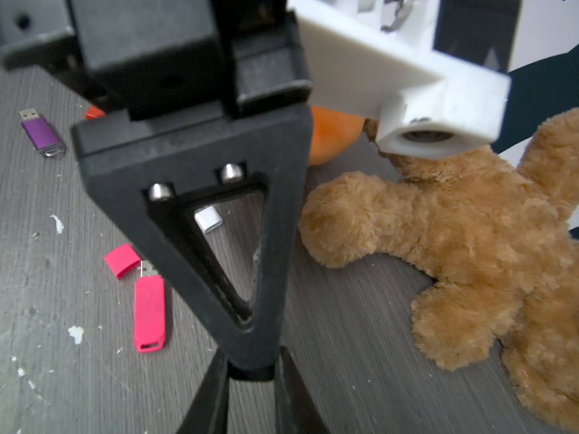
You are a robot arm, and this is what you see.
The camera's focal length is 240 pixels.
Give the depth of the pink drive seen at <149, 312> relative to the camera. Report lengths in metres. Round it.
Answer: 0.14 metres
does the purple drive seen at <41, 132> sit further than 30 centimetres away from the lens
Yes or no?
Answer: no
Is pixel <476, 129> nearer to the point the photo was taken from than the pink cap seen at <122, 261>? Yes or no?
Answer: yes
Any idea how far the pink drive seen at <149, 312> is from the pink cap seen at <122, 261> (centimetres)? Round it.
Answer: 4 centimetres
